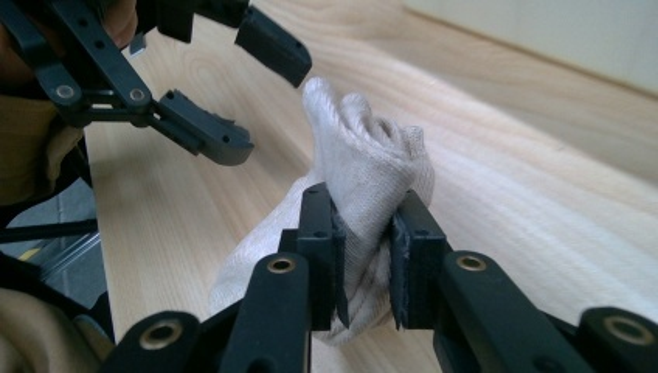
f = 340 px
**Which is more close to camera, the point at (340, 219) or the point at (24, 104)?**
The point at (340, 219).

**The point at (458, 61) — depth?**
209 mm.

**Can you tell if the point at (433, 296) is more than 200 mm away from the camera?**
No.

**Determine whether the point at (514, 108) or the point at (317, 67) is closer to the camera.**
The point at (514, 108).

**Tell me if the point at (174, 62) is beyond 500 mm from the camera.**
No.

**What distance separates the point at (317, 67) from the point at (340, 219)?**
197 mm.

